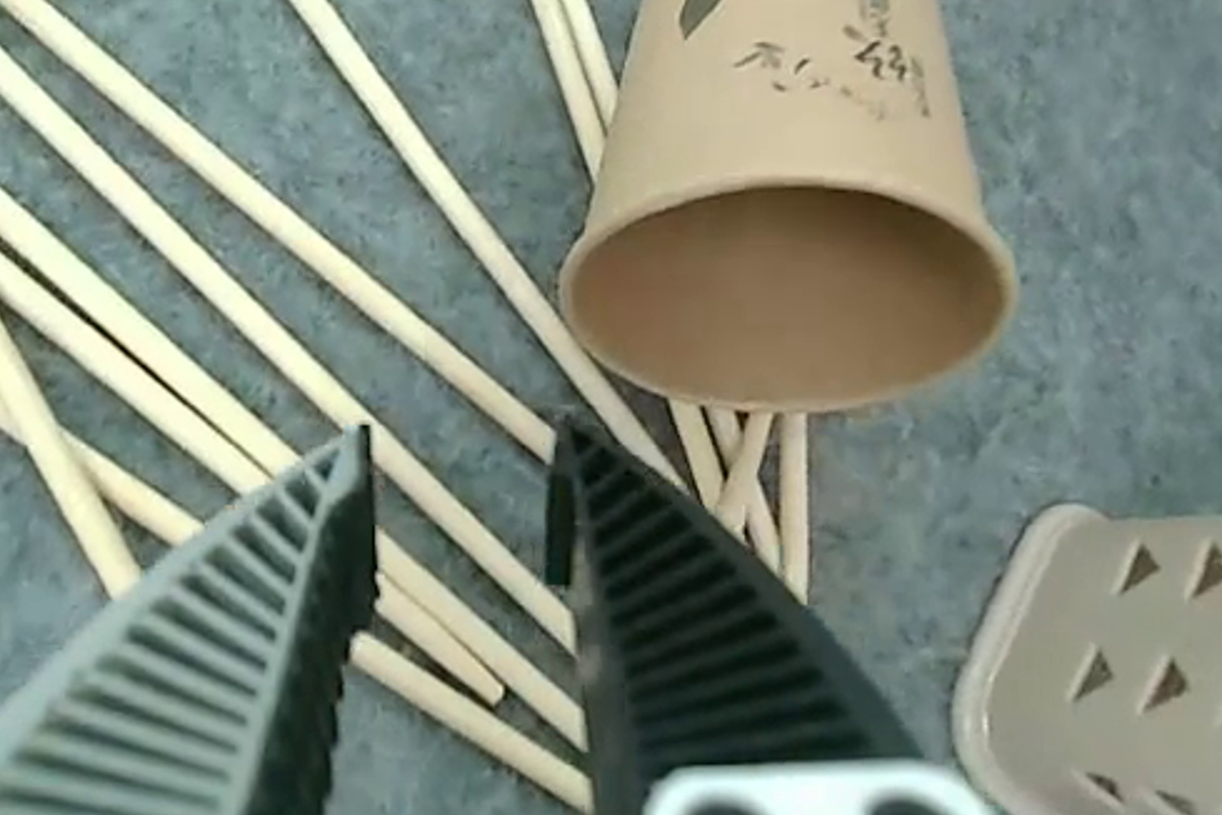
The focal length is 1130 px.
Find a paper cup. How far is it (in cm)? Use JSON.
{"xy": [780, 141], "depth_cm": 16.3}
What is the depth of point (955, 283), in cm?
19.3
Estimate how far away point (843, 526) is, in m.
0.243
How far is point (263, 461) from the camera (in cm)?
19.0
